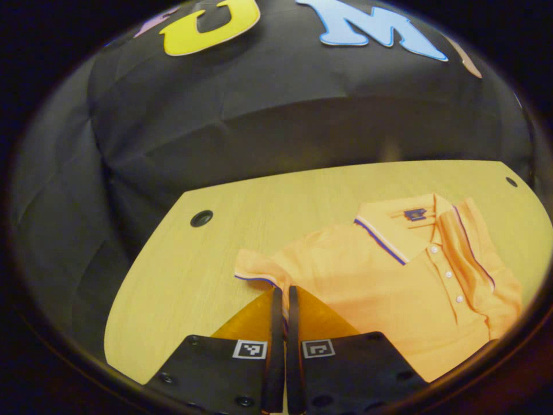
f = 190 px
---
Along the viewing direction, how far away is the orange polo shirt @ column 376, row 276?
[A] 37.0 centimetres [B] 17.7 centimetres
B

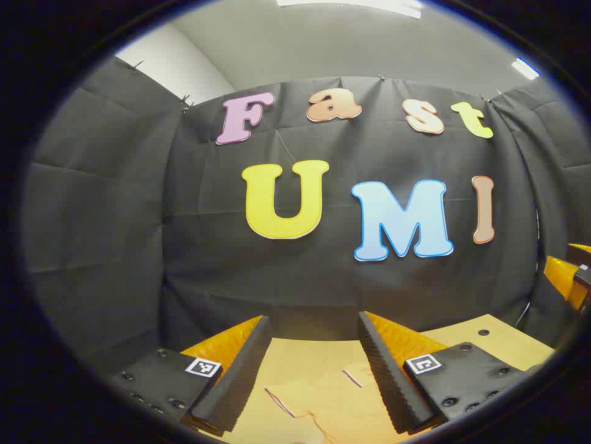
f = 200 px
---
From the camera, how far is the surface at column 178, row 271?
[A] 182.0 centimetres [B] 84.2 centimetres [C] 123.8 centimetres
B

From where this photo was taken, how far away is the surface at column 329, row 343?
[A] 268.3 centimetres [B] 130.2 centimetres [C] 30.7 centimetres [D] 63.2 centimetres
D

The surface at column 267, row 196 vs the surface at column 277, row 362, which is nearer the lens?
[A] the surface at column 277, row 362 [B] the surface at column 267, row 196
A

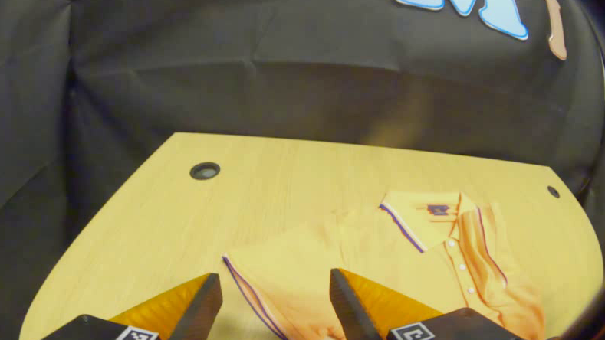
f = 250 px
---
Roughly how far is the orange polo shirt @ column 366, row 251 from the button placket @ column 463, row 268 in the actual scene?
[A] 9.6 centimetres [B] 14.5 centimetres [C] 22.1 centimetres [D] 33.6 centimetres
B

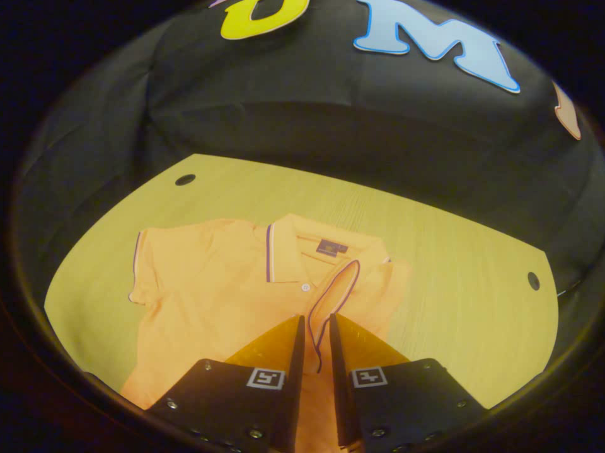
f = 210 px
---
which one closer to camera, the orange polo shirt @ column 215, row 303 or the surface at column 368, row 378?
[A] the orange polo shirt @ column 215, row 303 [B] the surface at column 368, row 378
B

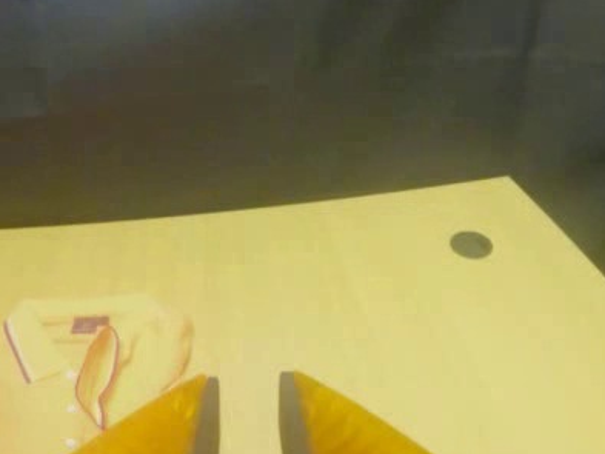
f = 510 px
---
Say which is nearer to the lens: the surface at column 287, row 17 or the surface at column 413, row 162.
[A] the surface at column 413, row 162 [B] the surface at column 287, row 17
B

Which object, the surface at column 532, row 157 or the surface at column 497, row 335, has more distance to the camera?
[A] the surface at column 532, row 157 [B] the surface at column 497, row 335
A

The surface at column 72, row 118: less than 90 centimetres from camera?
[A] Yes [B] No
A

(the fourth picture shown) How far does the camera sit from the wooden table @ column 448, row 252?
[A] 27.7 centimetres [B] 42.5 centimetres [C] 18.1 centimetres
A

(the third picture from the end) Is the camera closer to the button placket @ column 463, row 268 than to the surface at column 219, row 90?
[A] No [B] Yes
B

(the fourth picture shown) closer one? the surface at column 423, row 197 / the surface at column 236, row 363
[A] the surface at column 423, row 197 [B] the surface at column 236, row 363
B

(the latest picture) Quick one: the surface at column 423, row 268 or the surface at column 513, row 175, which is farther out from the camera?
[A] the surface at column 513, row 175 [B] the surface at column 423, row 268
A

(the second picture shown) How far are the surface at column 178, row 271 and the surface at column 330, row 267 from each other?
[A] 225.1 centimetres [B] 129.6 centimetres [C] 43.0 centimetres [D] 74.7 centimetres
D

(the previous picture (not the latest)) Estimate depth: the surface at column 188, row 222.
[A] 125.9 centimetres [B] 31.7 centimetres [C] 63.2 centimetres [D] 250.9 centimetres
B

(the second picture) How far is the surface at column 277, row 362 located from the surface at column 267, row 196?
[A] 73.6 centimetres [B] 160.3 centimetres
A

